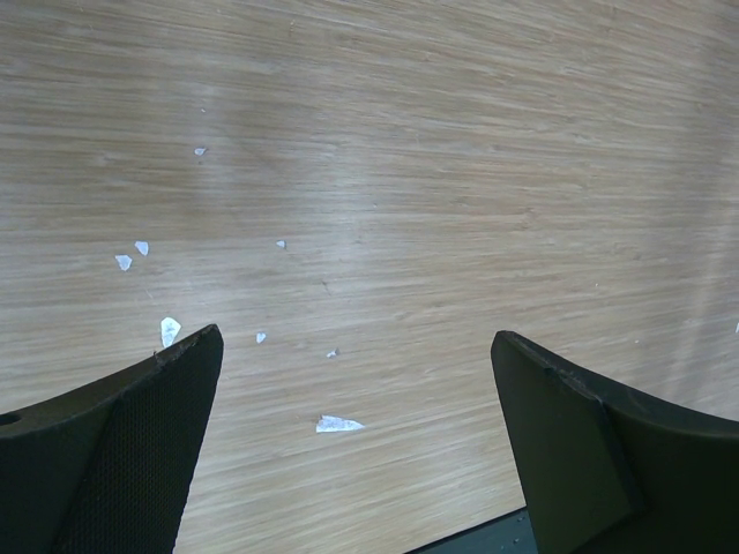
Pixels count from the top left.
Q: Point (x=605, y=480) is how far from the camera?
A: The depth is 8.1 cm.
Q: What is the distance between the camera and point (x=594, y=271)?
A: Depth: 36.3 cm.
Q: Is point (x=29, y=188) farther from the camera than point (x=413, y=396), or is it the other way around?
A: I'd go with point (x=413, y=396).
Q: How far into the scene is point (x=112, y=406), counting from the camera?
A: 8.2 cm or so.
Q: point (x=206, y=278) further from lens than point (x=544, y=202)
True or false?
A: False
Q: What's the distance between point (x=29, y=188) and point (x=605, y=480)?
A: Roughly 22.0 cm.
